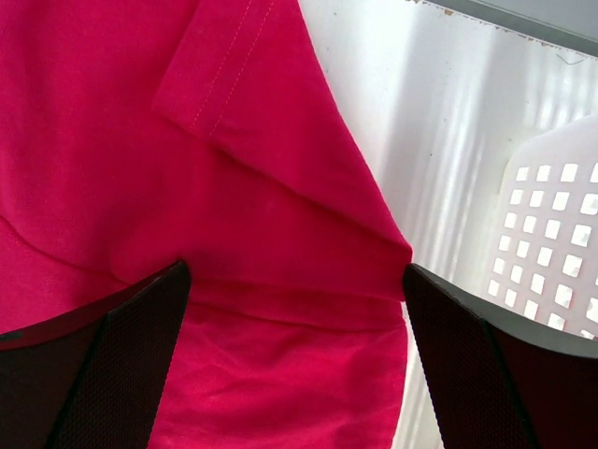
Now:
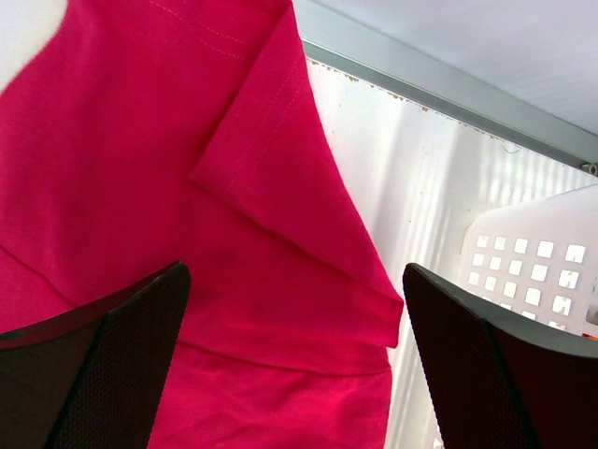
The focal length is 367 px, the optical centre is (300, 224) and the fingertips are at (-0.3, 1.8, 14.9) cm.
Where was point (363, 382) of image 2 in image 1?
[372, 338]
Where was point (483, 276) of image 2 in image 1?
[521, 216]
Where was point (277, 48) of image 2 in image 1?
out of view
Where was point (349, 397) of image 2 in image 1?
[357, 354]
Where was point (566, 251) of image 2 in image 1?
out of view
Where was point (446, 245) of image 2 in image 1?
[479, 183]
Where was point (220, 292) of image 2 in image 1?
[201, 237]
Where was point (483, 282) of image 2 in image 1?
[521, 224]
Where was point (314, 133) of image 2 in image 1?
[300, 52]
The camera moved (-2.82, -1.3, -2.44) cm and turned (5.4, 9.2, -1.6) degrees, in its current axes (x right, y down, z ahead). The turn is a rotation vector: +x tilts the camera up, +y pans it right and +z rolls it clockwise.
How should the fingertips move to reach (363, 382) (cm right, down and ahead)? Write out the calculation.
In image 1: (372, 338)
Lens distortion: small
Corrected for the turn = (372, 338) rotated by (-5.4, -9.2, 1.6) degrees = (310, 376)
Shift in x = 310 - 363 = -53 px
Pixels from centre = 310 - 300 = 10 px
Depth = (focal length * move right - pixels from centre * move ahead) / shift = (367 * (-2.82) - 10 * (-2.44)) / (-53) = (-1034.94 - (-24.4)) / (-53) = -1010.54 / (-53) = 19.1 cm
Right of the camera = (x - centre x) * depth / focal length = (363 - 300) * 19.1 / 367 = 3.3 cm
Down from the camera = (y - centre y) * depth / focal length = (382 - 224) * 19.1 / 367 = 8.2 cm
From the fingertips = (right, down, depth) - fingertips = (3.3, 8.2, 19.1) - (-0.3, 1.8, 14.9) = (3.6, 6.4, 4.2) cm
Is that point where the fingertips would close? no
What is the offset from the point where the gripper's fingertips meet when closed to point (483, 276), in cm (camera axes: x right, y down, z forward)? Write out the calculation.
In image 1: (521, 216)
Lens distortion: small
Corrected for the turn = (521, 216) rotated by (-5.4, -9.2, 1.6) degrees = (447, 255)
Shift in x = 447 - 483 = -36 px
Pixels from centre = 447 - 300 = 147 px
Depth = (focal length * move right - pixels from centre * move ahead) / shift = (367 * (-2.82) - 147 * (-2.44)) / (-36) = (-1034.94 - (-358.68)) / (-36) = -676.26 / (-36) = 18.8 cm
Right of the camera = (x - centre x) * depth / focal length = (483 - 300) * 18.8 / 367 = 9.4 cm
Down from the camera = (y - centre y) * depth / focal length = (276 - 224) * 18.8 / 367 = 2.7 cm
From the fingertips = (right, down, depth) - fingertips = (9.4, 2.7, 18.8) - (-0.3, 1.8, 14.9) = (9.7, 0.9, 3.9) cm
Is that point where the fingertips would close? no
